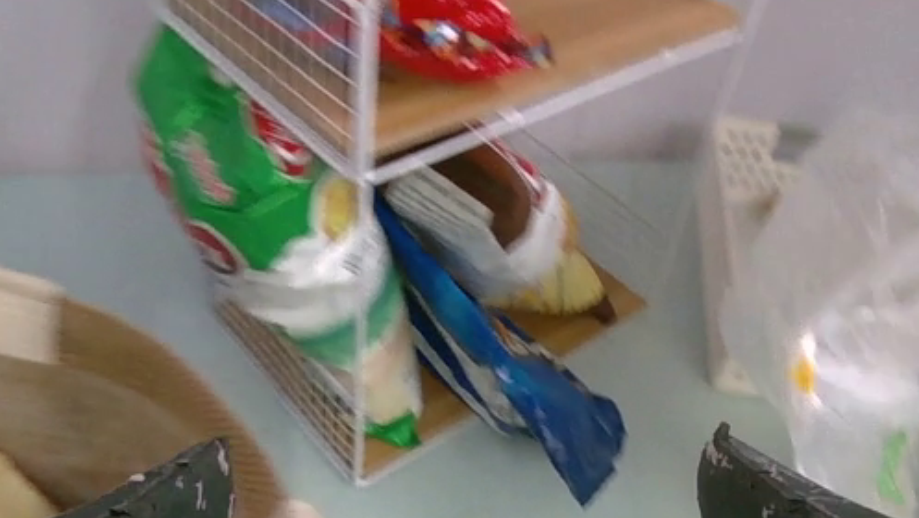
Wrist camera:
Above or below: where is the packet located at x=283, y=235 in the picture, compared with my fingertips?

above

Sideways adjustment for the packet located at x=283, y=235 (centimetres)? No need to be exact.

left by 9 centimetres

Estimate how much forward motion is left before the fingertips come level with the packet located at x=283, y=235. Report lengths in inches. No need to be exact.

8 inches

